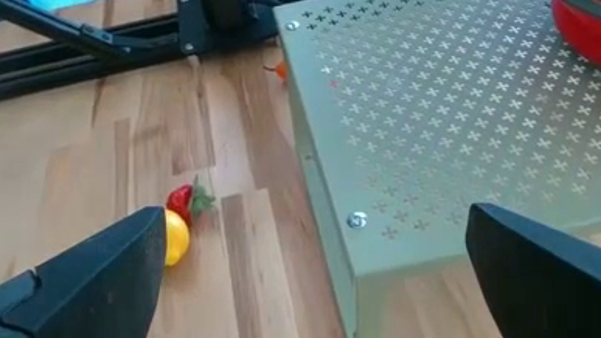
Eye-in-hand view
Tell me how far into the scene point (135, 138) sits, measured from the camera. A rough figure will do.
52cm
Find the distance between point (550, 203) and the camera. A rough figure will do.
25cm
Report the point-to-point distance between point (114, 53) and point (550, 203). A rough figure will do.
49cm
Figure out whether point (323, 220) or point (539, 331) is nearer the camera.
Point (539, 331)
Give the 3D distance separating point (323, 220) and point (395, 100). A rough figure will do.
16cm
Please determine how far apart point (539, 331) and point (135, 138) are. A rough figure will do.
49cm
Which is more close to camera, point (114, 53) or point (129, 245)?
Point (129, 245)
